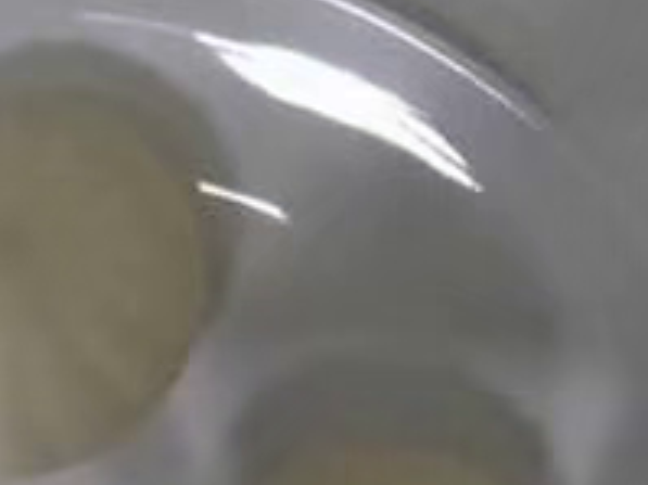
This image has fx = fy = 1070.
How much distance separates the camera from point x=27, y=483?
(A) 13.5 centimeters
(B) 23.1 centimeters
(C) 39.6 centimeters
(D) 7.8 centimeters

(B) 23.1 centimeters

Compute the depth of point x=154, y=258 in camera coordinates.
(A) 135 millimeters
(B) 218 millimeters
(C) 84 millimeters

(B) 218 millimeters

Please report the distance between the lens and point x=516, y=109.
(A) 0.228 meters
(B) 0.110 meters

(A) 0.228 meters

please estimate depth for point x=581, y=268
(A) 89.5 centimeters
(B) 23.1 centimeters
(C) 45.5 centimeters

(B) 23.1 centimeters

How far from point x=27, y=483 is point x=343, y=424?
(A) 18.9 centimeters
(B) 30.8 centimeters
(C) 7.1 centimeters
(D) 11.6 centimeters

(C) 7.1 centimeters

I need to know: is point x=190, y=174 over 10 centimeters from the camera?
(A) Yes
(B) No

(A) Yes

